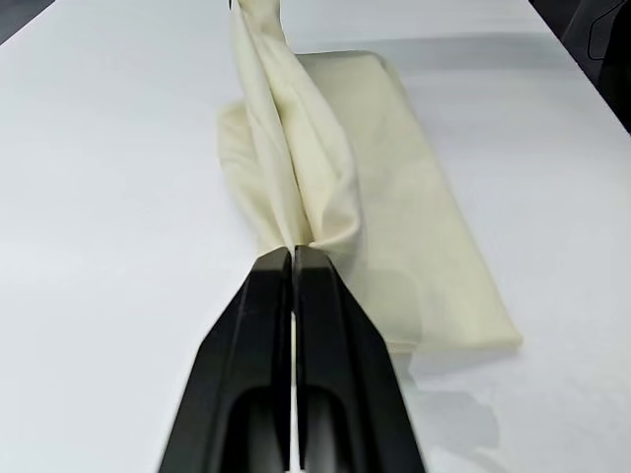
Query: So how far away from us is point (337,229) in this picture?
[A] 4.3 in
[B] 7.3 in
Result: A
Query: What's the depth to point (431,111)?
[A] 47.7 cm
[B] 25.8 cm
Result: B
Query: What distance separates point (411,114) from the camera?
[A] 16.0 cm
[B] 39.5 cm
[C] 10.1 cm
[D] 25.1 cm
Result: D
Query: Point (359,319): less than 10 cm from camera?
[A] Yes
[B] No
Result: A
